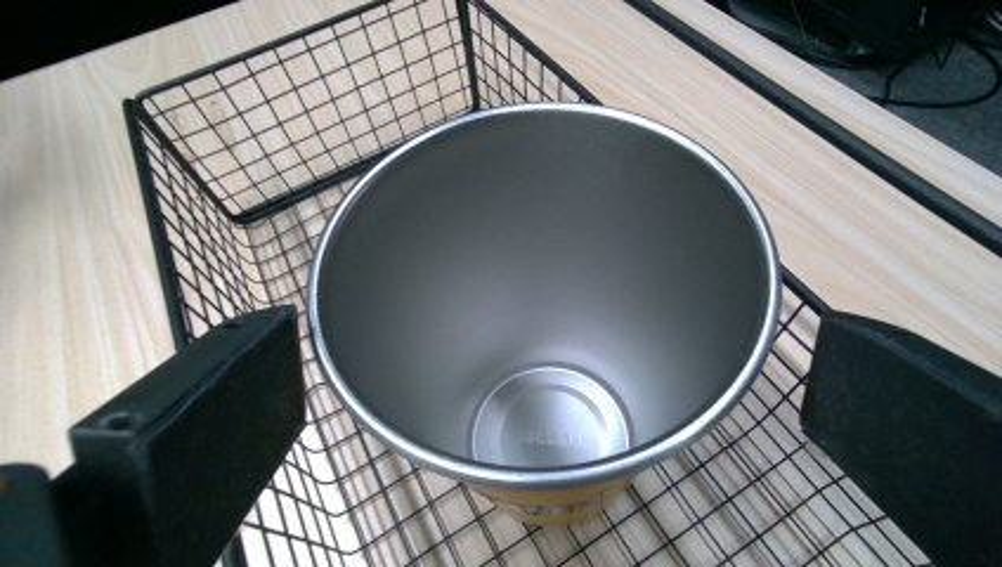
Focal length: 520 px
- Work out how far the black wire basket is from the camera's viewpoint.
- 29.0 centimeters
